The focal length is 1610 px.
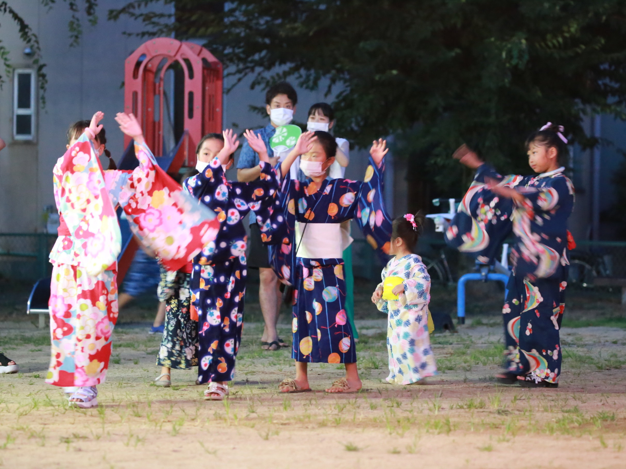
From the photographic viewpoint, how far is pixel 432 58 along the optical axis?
2051 centimetres

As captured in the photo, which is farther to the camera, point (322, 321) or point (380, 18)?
point (380, 18)

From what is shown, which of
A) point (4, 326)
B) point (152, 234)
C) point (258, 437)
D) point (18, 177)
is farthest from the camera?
point (18, 177)

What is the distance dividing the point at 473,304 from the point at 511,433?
16255 mm

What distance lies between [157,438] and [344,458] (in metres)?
1.02

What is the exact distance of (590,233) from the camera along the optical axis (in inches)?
1378

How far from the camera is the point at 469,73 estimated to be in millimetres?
21627

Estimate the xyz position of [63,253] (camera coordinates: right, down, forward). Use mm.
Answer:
(-1315, 101, 8486)

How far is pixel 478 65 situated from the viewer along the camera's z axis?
21.4 metres

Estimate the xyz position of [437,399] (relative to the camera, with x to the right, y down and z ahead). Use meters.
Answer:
(0.69, 0.91, 8.89)

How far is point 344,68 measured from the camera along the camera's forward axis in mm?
21420

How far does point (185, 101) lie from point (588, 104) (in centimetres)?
668

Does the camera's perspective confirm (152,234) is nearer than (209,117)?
Yes

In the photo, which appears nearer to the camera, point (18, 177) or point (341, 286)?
point (341, 286)

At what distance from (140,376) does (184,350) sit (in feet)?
3.38

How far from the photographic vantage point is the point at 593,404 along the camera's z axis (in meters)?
8.62

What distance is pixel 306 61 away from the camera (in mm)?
22720

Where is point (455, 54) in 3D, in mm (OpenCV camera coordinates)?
(1848, -2342, 20847)

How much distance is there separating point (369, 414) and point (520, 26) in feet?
44.7

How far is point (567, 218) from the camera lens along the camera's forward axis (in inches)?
387

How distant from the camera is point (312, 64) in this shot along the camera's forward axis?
22.5m

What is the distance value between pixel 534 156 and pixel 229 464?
471 centimetres

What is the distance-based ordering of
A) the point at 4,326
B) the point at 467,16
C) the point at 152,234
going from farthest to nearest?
the point at 467,16
the point at 4,326
the point at 152,234
